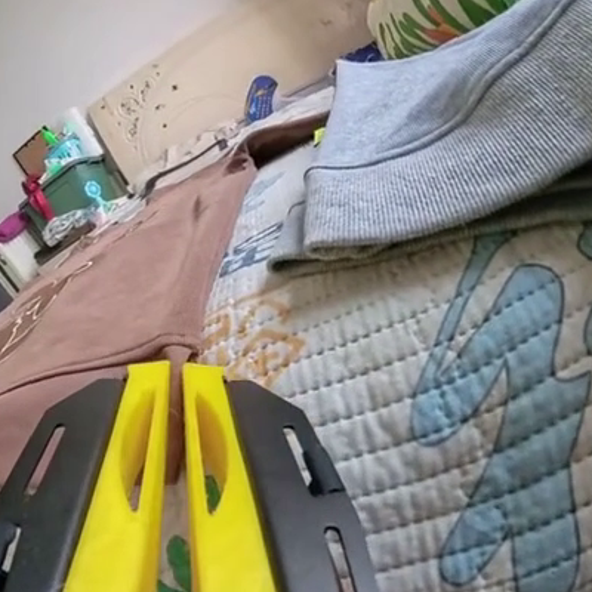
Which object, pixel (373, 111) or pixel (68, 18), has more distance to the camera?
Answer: pixel (68, 18)
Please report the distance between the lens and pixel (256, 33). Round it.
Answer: 11 ft
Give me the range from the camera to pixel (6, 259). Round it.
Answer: 11 ft
